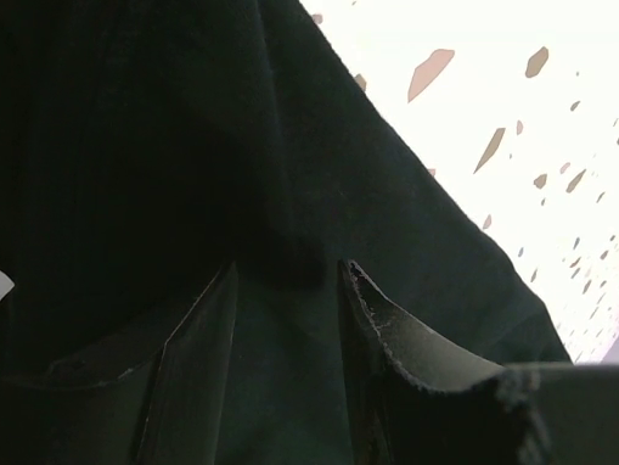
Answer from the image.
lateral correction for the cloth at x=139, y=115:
left 3.3 centimeters
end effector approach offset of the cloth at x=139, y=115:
0.8 centimeters
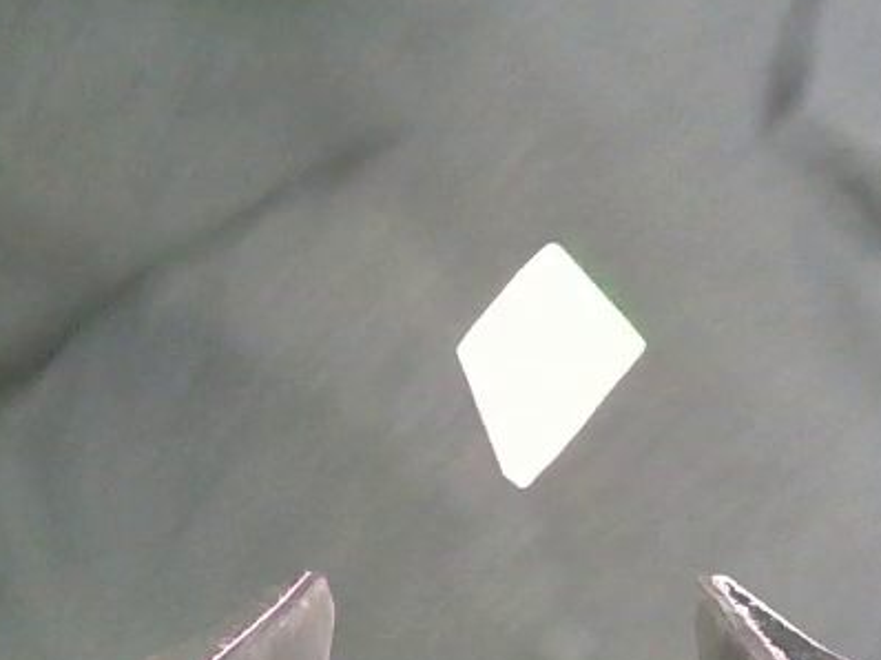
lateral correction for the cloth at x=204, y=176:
left 7.4 centimeters
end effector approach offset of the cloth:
10.2 centimeters
